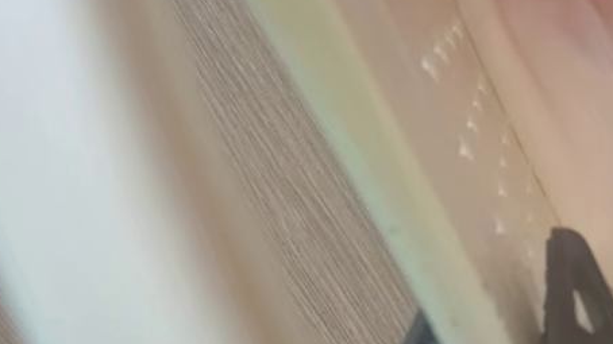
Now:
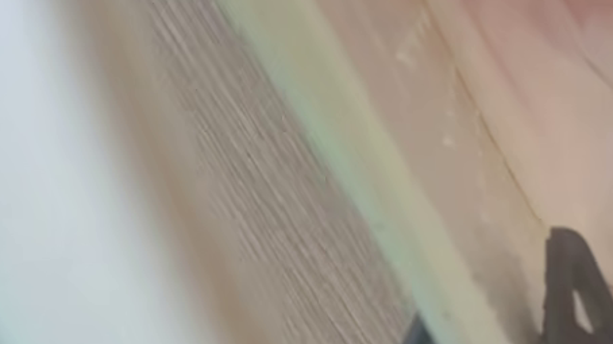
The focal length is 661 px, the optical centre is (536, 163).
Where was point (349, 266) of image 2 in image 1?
out of view
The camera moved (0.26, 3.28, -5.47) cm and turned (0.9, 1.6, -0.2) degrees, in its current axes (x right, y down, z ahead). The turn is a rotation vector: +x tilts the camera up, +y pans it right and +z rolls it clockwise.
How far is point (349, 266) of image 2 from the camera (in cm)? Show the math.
Same point in image 1: out of view, so can't triangulate
Estimated depth ≈ 29.5 cm
